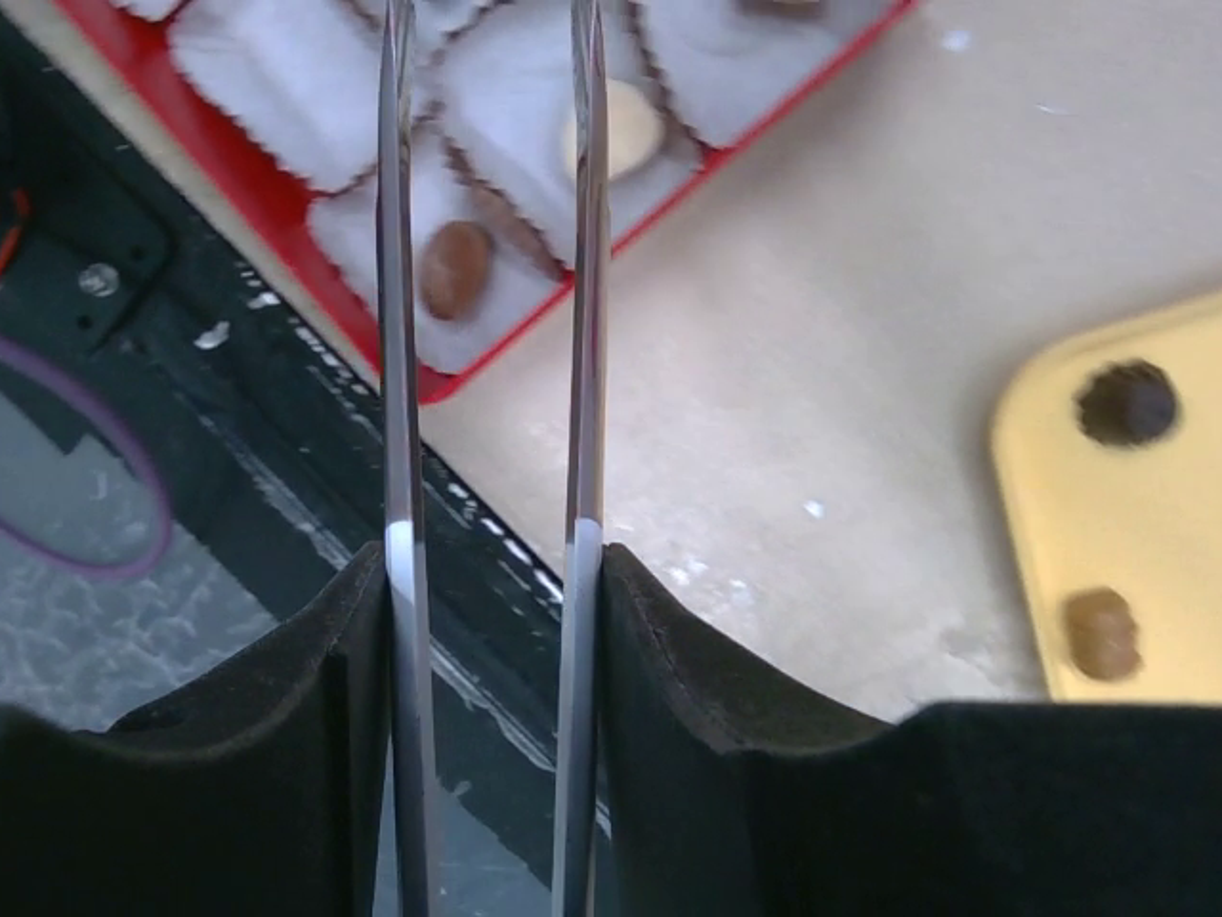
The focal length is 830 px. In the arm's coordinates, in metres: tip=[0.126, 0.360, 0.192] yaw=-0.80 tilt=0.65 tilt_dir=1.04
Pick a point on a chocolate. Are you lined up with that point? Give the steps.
Chocolate: pixel (453, 266)
Going straight down, the gripper lands at: (593, 387)
Error right in the picture ≈ -0.048 m
Error up in the picture ≈ 0.045 m
Picture right, in the arm's axes = (cos(yaw), sin(yaw)) = (cos(-0.80), sin(-0.80)) = (0.697, -0.717)
Picture up, in the arm's axes = (-sin(yaw), cos(yaw)) = (0.717, 0.697)
Move = error right · picture right + error up · picture up = -0.048 · (0.697, -0.717) + 0.045 · (0.717, 0.697) = (-0.001, 0.066) m
Goal = tip + move = (0.126, 0.360) + (-0.001, 0.066) = (0.125, 0.426) m
Length of the move = √((-0.001)² + 0.066²) = 0.066 m
Lined up (within 0.02 m)? 0.066 ≥ 0.02, so no
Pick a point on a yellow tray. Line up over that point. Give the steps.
Yellow tray: pixel (1156, 520)
Going straight down, the gripper lands at: (593, 387)
Error right in the picture ≈ 0.203 m
Error up in the picture ≈ -0.041 m
Picture right, in the arm's axes = (cos(yaw), sin(yaw)) = (cos(-0.80), sin(-0.80)) = (0.697, -0.717)
Picture up, in the arm's axes = (-sin(yaw), cos(yaw)) = (0.717, 0.697)
Move = error right · picture right + error up · picture up = 0.203 · (0.697, -0.717) + (-0.041) · (0.717, 0.697) = (0.112, -0.174) m
Goal = tip + move = (0.126, 0.360) + (0.112, -0.174) = (0.238, 0.186) m
Length of the move = √(0.112² + (-0.174)²) = 0.207 m
Lined up before moving (within 0.02 m)? 0.207 ≥ 0.02, so no
